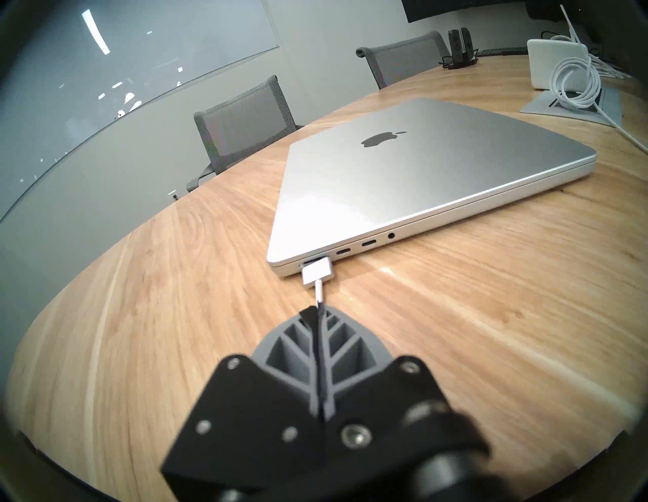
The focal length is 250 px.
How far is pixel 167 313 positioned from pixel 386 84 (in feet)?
3.116

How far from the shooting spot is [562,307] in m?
0.079

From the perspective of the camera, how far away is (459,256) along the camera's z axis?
0.119 m

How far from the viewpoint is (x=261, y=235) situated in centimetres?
21.5

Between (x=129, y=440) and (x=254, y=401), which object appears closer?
(x=254, y=401)

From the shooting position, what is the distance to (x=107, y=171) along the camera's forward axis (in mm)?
1637

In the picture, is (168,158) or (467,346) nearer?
(467,346)

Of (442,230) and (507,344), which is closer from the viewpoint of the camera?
(507,344)

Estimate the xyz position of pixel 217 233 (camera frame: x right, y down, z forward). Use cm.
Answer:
(-11.1, -1.7, 25.6)

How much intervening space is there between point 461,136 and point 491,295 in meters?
0.154

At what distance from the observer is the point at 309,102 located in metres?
2.290

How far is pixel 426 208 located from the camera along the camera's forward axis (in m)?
0.136

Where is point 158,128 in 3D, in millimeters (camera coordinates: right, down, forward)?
(-1290, -950, 1747)

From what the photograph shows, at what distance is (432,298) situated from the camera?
0.351 feet

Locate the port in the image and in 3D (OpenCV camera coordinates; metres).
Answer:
(308, 261), at (-0.008, 0.008, 0.149)

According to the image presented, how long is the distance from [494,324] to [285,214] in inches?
5.99

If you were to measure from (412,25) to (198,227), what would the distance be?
1520mm

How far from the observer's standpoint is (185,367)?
12.6 centimetres
